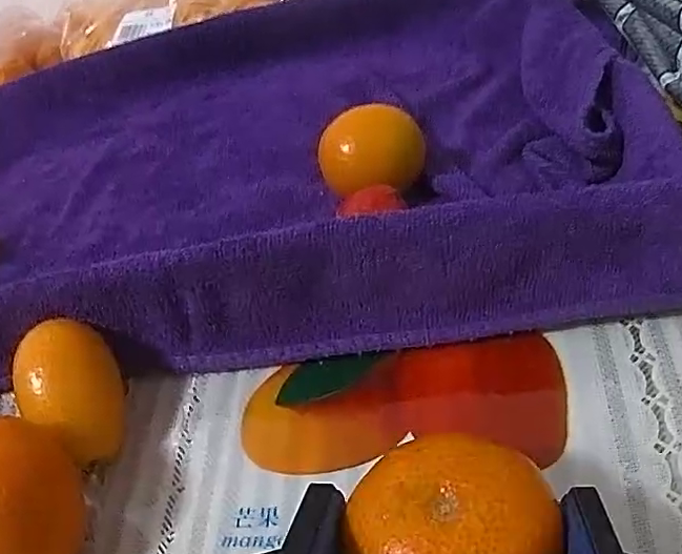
<question>Work out how far the point at [261, 44] is from the camera's viewpoint. (Unit: centimetres) Leave out the unit.</question>
<answer>32.5</answer>
<question>Work out how far the point at [477, 314] is from the camera's viewpoint. (Unit: centimetres) Leave out the unit.</question>
<answer>16.3</answer>
<question>Work out how far the point at [678, 423] is from the camera's viewpoint. (Unit: centimetres) Leave out the unit.</question>
<answer>13.6</answer>
<question>Work out how far the point at [96, 12] is from the camera's viewpoint. (Unit: centimetres) Leave out the unit.</question>
<answer>42.2</answer>
<question>Work out how far the point at [319, 398] is from the camera's viewpoint. (Unit: centimetres) Leave out the unit.</question>
<answer>16.7</answer>
